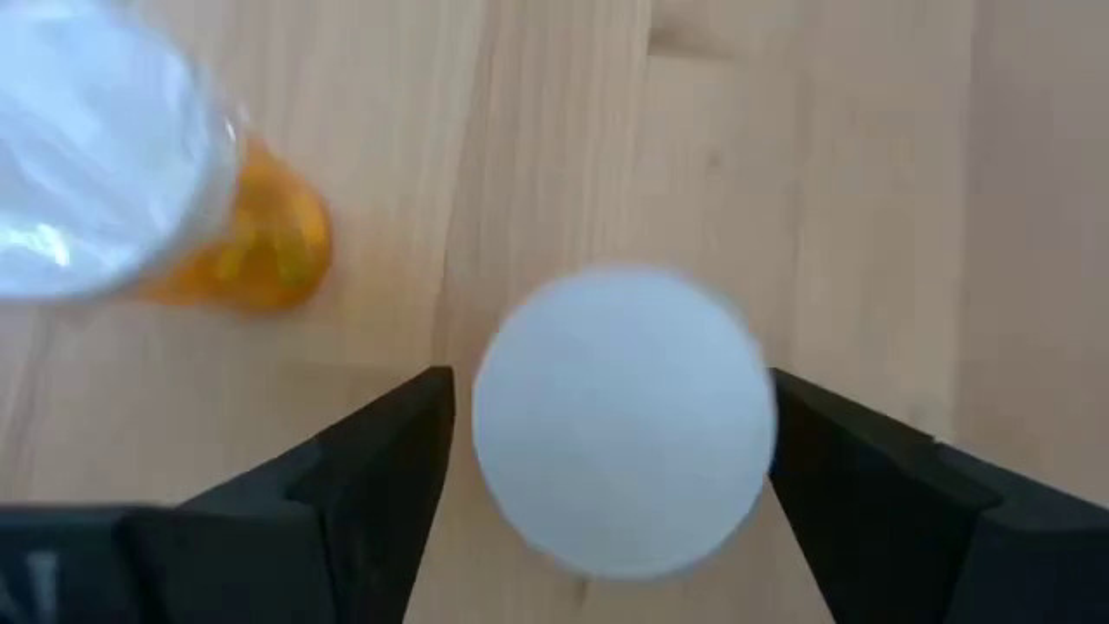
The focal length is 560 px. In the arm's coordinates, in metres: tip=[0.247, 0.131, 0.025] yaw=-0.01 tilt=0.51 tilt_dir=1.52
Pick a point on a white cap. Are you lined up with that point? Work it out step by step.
White cap: pixel (626, 418)
Where the gripper would land: (605, 404)
Offset right in the picture ≈ -0.001 m
Offset up in the picture ≈ -0.001 m
Picture right, in the arm's axes = (cos(yaw), sin(yaw)) = (cos(-0.01), sin(-0.01)) = (1.000, -0.010)
Picture up, in the arm's axes = (-sin(yaw), cos(yaw)) = (0.010, 1.000)
Move = offset right * picture right + offset up * picture up = -0.001 * (1.000, -0.010) + (-0.001) * (0.010, 1.000) = (-0.001, -0.001) m
New position = tip + move = (0.247, 0.131) + (-0.001, -0.001) = (0.246, 0.130) m
Distance to move = sqrt((-0.001)^2 + (-0.001)^2) = 0.001 m
Lined up (within 0.02 m)? 0.001 < 0.02, so yes
